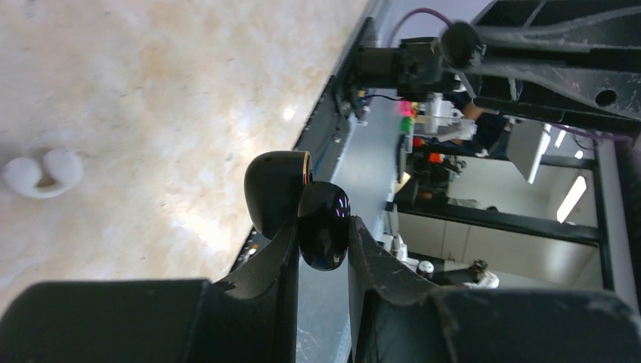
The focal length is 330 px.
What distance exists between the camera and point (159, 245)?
0.22 meters

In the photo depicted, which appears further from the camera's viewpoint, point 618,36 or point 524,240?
point 524,240

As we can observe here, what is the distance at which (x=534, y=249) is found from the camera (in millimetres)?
3998

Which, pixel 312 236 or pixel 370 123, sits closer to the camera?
pixel 312 236

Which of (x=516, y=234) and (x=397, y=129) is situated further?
(x=516, y=234)

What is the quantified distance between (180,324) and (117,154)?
0.19 m

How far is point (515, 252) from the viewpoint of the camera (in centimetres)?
409.6

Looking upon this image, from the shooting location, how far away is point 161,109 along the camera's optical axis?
209 mm

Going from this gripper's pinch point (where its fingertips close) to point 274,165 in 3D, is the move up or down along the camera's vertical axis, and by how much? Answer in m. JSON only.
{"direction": "up", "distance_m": 0.026}

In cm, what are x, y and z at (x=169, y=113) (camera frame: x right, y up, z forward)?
(-10.4, 4.5, 21.6)

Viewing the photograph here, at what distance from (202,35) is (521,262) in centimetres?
476.0

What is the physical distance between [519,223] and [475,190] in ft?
2.74

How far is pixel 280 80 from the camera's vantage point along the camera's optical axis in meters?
0.33

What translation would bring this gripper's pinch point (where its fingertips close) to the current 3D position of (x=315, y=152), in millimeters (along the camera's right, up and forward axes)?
(-14, 58, 287)

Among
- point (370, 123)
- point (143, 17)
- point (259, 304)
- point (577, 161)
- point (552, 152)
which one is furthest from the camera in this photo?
point (552, 152)

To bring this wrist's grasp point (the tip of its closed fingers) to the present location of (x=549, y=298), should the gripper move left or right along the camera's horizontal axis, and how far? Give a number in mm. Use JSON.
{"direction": "right", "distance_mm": 23}

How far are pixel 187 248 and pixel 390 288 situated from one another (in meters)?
0.22

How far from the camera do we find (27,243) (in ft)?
0.50

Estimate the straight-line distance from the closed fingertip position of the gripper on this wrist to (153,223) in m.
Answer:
0.13

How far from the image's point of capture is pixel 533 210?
4.34 m

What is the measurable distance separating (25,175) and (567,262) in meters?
4.89

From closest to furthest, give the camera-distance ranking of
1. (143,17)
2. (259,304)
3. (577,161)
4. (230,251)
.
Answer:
1. (259,304)
2. (143,17)
3. (230,251)
4. (577,161)

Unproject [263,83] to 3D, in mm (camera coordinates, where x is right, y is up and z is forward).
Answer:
(-59, 92, 308)

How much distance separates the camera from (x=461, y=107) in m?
1.27

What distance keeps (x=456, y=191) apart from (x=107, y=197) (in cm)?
513.6

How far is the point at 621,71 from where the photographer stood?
0.474 feet

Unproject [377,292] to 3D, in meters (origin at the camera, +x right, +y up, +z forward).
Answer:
(0.011, -0.023, 0.068)
